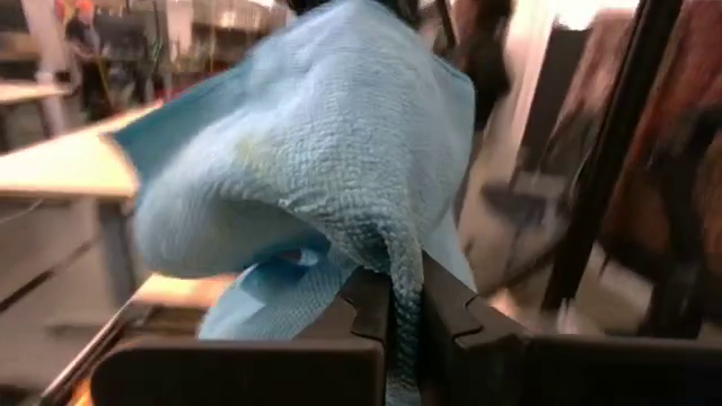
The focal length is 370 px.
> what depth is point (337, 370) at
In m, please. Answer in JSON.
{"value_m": 0.03}
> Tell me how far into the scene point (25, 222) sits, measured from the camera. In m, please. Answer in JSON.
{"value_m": 2.62}
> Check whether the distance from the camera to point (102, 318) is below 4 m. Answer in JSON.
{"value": true}
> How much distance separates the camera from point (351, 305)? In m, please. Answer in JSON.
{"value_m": 0.07}
